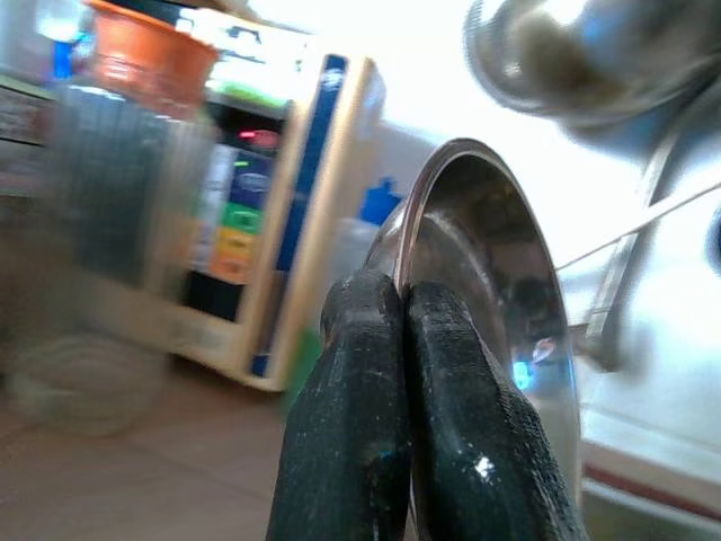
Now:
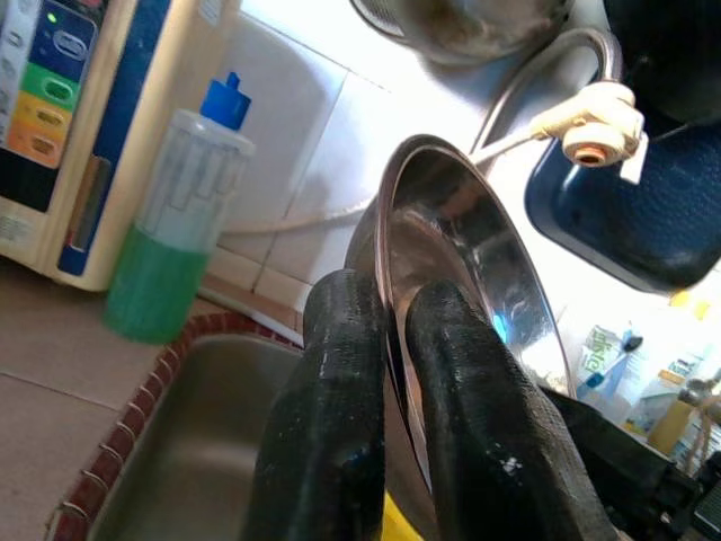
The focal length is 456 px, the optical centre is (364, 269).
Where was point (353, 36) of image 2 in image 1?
[488, 121]
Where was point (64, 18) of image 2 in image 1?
[252, 161]
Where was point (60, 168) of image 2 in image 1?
[248, 284]
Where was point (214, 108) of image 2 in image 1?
[372, 212]
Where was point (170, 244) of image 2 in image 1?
hidden
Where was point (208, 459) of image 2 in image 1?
out of view
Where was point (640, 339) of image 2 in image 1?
out of view
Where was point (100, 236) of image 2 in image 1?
[280, 340]
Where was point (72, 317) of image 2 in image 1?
[260, 417]
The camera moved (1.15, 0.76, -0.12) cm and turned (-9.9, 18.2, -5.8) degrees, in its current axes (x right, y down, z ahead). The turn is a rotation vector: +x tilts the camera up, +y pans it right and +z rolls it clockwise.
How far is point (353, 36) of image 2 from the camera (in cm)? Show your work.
In image 1: (488, 121)
Lens distortion: small
Without the rotation = (488, 121) rotated by (9.9, -18.2, 5.8) degrees = (362, 42)
Shift in x = 362 - 353 = 9 px, too small to triangulate
Depth ≈ 46.9 cm
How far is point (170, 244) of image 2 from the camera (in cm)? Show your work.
In image 1: hidden, so can't triangulate
Depth ≈ 31.7 cm
